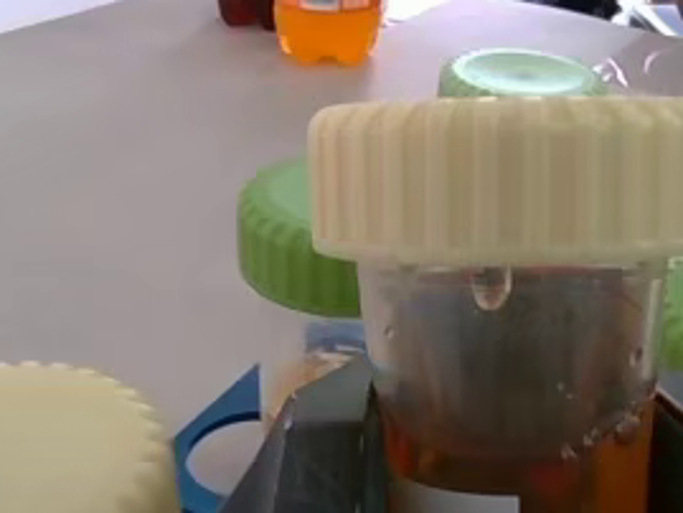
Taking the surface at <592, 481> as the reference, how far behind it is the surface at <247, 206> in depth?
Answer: 3.7 inches.
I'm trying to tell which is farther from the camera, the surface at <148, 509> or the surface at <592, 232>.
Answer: The surface at <148, 509>.
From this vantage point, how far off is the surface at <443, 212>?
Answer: 2.7 inches.
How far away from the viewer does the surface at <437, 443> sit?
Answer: 3.0 inches.
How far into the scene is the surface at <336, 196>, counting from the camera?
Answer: 3.0 inches.
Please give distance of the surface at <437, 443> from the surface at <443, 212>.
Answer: 0.7 inches.
